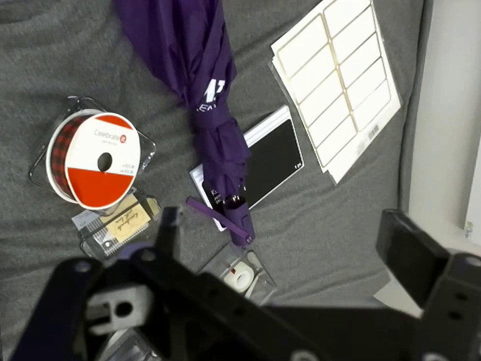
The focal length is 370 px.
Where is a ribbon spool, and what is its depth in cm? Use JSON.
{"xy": [93, 144], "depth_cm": 35.0}
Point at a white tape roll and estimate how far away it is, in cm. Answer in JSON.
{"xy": [238, 279], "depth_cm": 64.0}
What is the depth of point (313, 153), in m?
0.688
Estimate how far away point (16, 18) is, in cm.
36.7
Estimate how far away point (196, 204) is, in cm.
55.3
